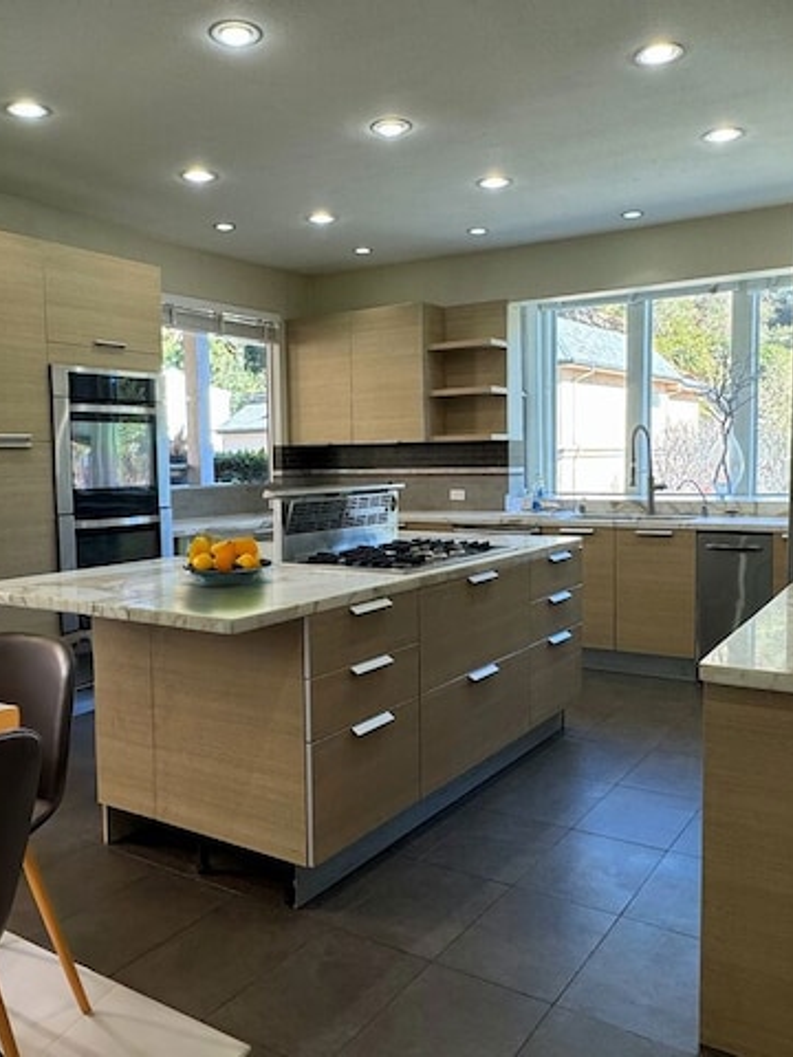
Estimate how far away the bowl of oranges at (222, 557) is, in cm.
261.9
